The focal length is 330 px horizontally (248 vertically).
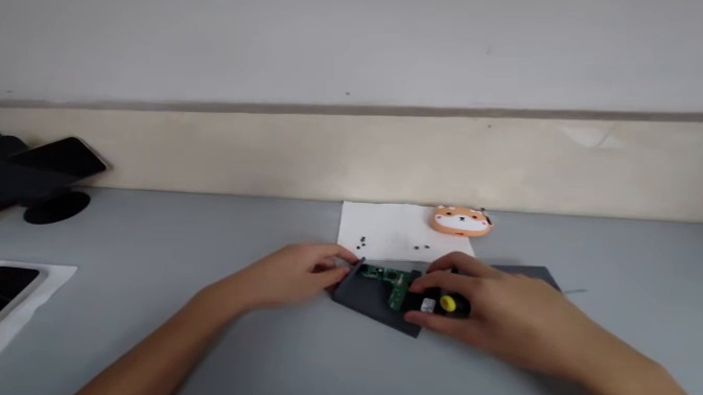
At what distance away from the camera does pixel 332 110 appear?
37.7cm

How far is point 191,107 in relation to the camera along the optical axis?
368 mm

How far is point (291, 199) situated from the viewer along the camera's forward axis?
0.49 m

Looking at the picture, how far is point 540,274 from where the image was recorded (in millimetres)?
373

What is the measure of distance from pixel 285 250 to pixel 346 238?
123 millimetres

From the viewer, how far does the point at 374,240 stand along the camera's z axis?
428 mm

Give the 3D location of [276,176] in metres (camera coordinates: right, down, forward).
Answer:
(-0.110, -0.040, 0.463)

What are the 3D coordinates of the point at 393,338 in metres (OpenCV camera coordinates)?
(0.039, 0.180, 0.324)

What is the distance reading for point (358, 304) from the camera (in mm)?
351

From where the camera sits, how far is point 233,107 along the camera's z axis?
37.3cm

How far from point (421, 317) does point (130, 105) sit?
453 mm

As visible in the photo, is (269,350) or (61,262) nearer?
(269,350)

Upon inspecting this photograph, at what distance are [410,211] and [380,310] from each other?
0.19 meters

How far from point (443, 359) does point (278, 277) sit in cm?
17.9

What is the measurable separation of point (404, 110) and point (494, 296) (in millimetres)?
259

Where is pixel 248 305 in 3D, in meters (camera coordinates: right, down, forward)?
(-0.089, 0.122, 0.269)

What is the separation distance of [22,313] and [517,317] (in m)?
0.48

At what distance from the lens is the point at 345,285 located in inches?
14.25

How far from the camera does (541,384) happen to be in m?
0.29
